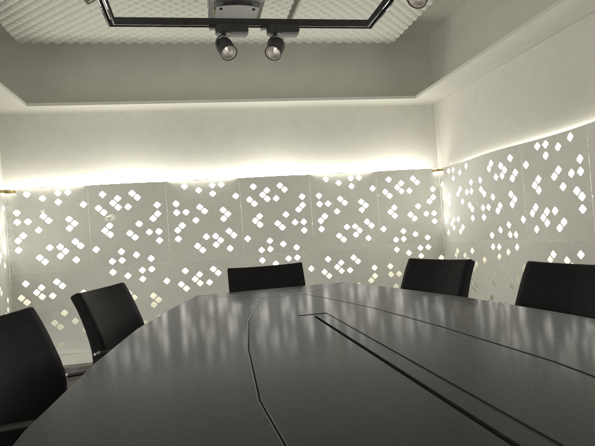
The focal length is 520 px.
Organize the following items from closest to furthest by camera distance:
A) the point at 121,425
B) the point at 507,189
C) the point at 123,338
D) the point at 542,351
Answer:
1. the point at 121,425
2. the point at 542,351
3. the point at 123,338
4. the point at 507,189

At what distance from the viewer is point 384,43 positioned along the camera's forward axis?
471cm

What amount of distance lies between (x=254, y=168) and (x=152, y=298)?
138 centimetres

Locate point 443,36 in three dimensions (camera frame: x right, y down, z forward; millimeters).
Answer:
(1277, -1639, 4522)

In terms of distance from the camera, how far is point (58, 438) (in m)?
0.71

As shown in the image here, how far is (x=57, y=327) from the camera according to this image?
4.10 metres

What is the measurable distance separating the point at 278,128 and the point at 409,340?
3.53m

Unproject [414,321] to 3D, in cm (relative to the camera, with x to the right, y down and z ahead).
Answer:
(31, 27, 139)

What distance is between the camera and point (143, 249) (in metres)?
4.12

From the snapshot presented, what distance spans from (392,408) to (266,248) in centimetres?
360

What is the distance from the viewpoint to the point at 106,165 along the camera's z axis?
4214 mm

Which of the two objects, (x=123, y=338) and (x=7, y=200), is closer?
(x=123, y=338)

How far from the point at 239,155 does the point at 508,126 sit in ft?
7.03

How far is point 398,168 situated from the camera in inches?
185

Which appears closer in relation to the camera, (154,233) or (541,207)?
(541,207)

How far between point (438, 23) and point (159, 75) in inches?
97.0

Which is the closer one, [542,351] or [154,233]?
[542,351]

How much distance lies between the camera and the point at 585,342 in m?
1.03

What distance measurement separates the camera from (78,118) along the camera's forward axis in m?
4.18

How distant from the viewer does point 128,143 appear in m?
4.25

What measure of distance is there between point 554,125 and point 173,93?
292 centimetres

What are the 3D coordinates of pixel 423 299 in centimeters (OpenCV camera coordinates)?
(44, 27, 179)

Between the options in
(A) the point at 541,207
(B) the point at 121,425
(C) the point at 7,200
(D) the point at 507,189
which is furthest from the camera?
(C) the point at 7,200
